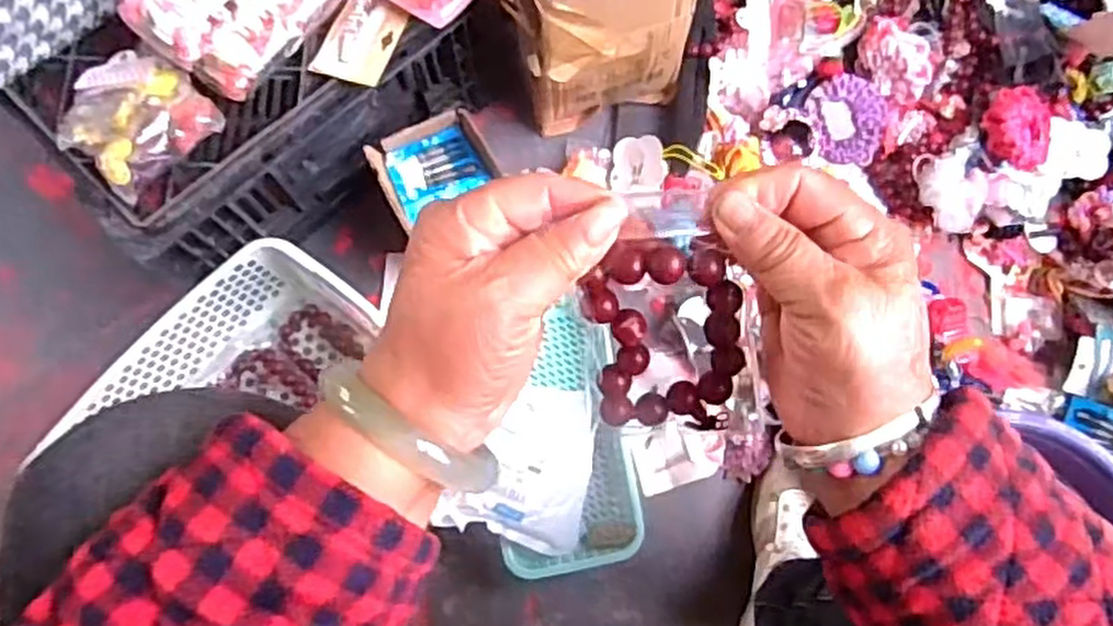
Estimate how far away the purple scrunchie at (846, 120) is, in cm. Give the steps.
Endpoints: (846, 72), (846, 165)
Actual size ≈ 10.7 cm
Apparent size = 165 - 72 = 93 px
Focal length ≈ 790 px
Depth = focal length * actual size / apparent size = 790 * 10.7 / 93 = 90.9 cm
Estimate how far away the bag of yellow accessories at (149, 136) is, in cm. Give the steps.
Endpoints: (94, 165), (191, 76)
Actual size ≈ 10.0 cm
Apparent size = sqrt((191 - 94)^2 + (165 - 76)^2) = 132 px
Depth = focal length * actual size / apparent size = 790 * 10.0 / 132 = 59.8 cm
